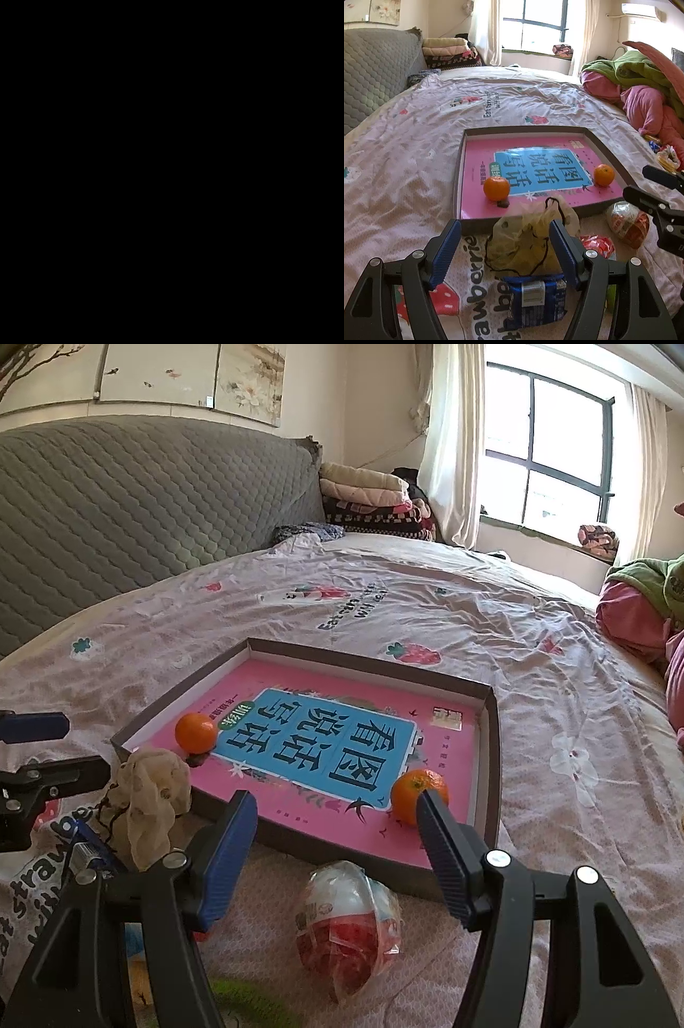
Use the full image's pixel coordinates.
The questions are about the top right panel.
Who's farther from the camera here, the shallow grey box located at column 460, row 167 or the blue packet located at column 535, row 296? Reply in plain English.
As for the shallow grey box located at column 460, row 167 and the blue packet located at column 535, row 296, the farther away is the shallow grey box.
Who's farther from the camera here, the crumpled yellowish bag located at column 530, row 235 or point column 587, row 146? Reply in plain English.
As for the crumpled yellowish bag located at column 530, row 235 and point column 587, row 146, the farther away is point column 587, row 146.
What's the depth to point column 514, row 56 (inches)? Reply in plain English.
Along the camera's viewing axis, point column 514, row 56 is 90.1in out.
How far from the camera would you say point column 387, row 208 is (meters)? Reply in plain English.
Seen from the camera, point column 387, row 208 lies at a depth of 0.197m.
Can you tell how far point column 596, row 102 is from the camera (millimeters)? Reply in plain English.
Point column 596, row 102 has a depth from the camera of 637mm.
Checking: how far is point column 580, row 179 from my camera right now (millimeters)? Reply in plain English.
Looking through the camera, point column 580, row 179 is about 278mm away.
